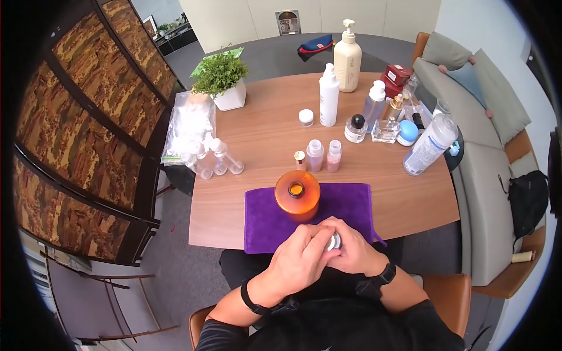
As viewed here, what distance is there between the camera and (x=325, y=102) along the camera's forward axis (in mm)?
393

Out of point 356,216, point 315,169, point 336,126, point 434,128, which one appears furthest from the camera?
point 336,126

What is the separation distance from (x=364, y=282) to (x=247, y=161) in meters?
0.398

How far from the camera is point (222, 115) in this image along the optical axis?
1.841 ft

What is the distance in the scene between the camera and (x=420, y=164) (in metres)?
0.331

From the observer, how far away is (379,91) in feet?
1.070

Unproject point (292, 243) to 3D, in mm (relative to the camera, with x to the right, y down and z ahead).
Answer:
(6, 102, 249)

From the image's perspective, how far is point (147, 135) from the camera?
3.383 ft

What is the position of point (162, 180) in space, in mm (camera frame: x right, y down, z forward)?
(-959, 60, 1132)

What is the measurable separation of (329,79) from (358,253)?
348mm

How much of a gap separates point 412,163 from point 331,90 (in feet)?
0.841

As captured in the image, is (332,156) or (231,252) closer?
(332,156)

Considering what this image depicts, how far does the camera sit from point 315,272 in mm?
241

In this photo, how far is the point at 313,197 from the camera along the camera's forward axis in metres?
0.260

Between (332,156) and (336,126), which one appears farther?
(336,126)

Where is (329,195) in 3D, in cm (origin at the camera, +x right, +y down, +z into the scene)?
(9.2, 5.1, 39.5)

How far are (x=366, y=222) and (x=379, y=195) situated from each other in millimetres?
69

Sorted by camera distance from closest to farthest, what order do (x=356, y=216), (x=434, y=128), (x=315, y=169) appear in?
(x=434, y=128), (x=356, y=216), (x=315, y=169)

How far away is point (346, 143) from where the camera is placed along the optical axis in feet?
1.466

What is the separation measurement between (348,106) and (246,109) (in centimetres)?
33.0

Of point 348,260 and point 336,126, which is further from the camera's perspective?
point 336,126

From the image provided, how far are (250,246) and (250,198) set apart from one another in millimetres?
112

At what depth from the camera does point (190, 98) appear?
1.793ft
